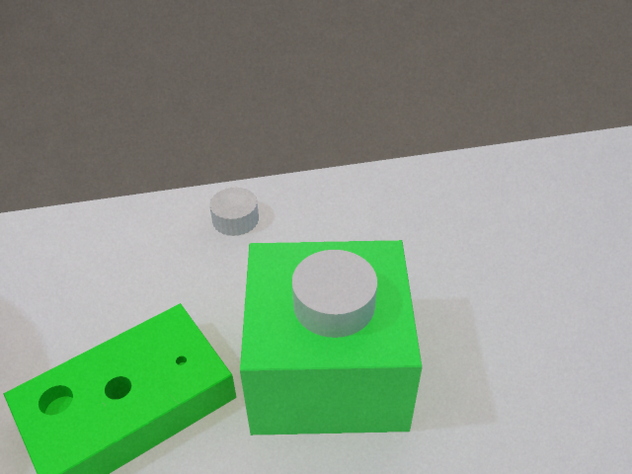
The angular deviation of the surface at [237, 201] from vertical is 90°.
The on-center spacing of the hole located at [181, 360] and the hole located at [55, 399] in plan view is 5.5 cm.
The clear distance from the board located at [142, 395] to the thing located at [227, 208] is 6.7 cm.
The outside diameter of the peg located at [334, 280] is 3.4 cm.
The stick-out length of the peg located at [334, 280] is 1.5 cm.
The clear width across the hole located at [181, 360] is 0.5 cm.
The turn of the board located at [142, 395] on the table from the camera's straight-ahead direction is 55°.
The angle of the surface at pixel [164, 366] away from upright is 90°.
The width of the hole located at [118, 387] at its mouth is 1.2 cm.
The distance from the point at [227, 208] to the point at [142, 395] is 12.7 cm.
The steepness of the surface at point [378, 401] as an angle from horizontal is 90°.
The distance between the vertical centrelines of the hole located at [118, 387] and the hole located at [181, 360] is 2.9 cm.
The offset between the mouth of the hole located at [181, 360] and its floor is 0.5 cm.
